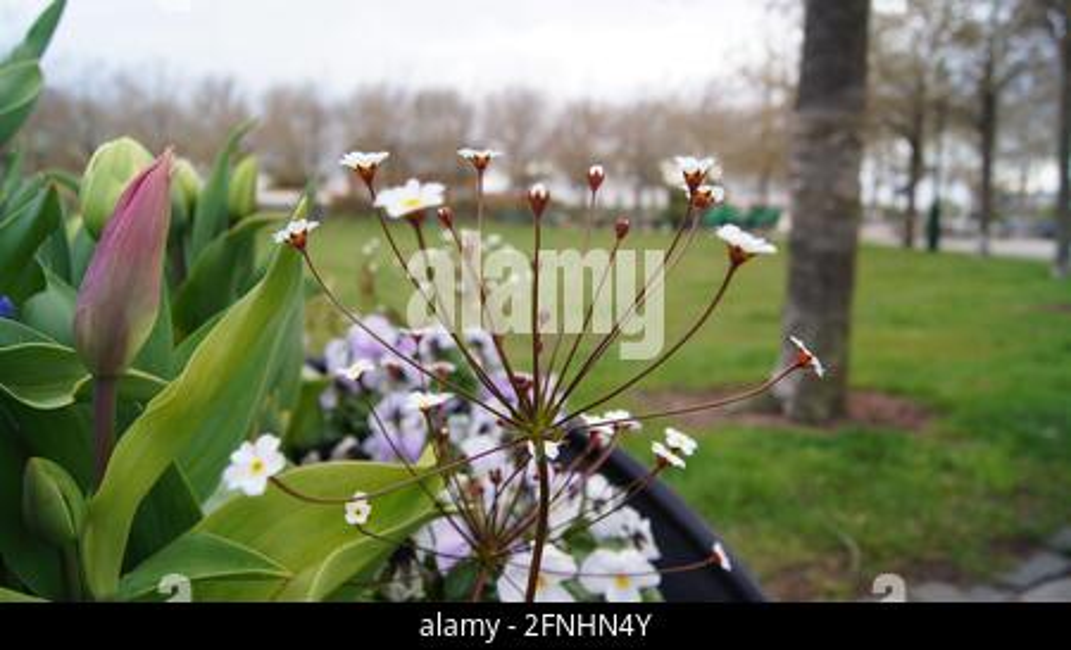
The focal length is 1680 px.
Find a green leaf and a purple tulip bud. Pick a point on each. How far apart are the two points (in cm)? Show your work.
Green leaf: at (193, 417), depth ≈ 47.3 cm
Purple tulip bud: at (124, 275), depth ≈ 44.4 cm
Offset across the image ≈ 4.1 cm
Depth offset = 47.3 - 44.4 = 2.9 cm
Straight-line distance = sqrt(offset across the image^2 + depth offset^2) = sqrt(4.1^2 + 2.9^2) = 5.0 cm
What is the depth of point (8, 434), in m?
0.50
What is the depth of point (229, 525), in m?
0.52
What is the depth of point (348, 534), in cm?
52.3
